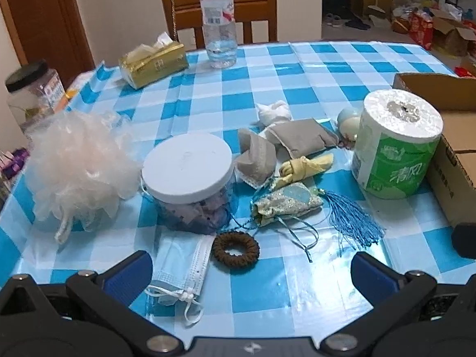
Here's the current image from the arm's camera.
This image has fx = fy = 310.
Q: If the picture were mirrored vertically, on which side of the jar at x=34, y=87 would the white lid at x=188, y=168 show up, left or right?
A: right
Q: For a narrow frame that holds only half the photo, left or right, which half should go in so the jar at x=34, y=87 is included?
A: left
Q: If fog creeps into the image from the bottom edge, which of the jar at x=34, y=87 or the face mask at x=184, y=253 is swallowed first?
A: the face mask
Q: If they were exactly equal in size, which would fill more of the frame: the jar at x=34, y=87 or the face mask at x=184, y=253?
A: the face mask
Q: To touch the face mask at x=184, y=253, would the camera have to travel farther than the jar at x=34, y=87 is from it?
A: no
